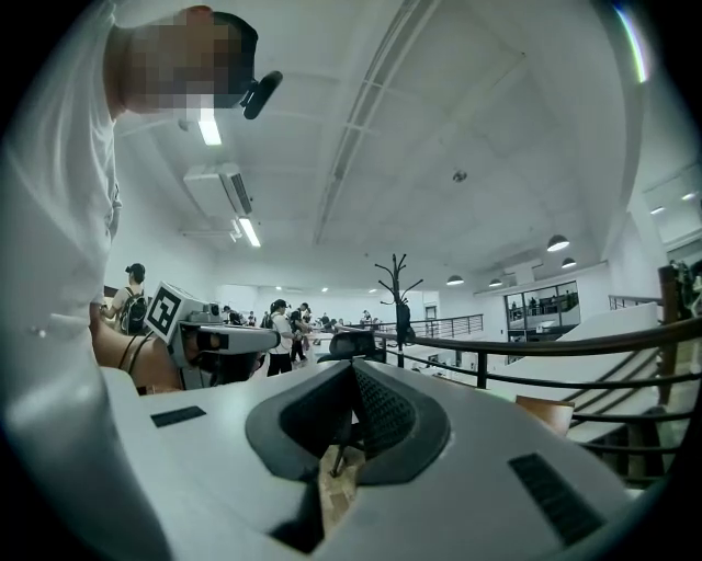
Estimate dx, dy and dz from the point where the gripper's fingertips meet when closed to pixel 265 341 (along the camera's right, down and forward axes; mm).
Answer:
(-109, 28, 96)

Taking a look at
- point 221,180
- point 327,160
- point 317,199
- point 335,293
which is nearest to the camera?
point 221,180

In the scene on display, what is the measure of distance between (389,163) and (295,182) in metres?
1.62

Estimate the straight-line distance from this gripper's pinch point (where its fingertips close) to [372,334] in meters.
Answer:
1.12

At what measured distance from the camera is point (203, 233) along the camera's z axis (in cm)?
284.2

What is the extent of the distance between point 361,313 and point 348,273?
5.016 feet

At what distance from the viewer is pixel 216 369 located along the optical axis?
19.5 cm

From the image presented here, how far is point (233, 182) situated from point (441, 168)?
316.1cm

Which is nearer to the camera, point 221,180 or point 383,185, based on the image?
point 221,180

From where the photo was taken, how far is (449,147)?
1.91 m

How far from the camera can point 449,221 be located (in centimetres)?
385.4

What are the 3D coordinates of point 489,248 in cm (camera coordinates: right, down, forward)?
(481.7, -116.8, 479.0)

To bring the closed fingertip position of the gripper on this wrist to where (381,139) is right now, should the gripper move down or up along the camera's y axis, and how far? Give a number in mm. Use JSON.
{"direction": "up", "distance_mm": 2061}

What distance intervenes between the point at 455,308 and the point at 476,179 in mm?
4752

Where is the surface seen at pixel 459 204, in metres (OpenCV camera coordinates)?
(2.409, -1.744, 3.175)

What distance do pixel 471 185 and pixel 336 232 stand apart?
3402 mm

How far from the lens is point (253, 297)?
472.9cm

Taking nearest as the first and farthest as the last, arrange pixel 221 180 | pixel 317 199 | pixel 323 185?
pixel 221 180 < pixel 323 185 < pixel 317 199

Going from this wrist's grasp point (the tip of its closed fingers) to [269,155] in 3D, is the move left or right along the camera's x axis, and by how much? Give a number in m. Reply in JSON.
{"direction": "left", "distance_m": 1.192}

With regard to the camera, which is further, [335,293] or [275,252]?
[335,293]

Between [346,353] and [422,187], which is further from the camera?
[422,187]

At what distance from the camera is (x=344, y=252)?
16.648 ft

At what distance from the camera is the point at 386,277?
17.466 ft

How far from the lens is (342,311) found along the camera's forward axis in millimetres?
5477

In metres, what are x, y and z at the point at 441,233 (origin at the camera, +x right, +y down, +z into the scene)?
(2.599, -1.388, 4.405)

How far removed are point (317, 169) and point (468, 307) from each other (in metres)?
6.93

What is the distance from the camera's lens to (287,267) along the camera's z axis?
4.67 m
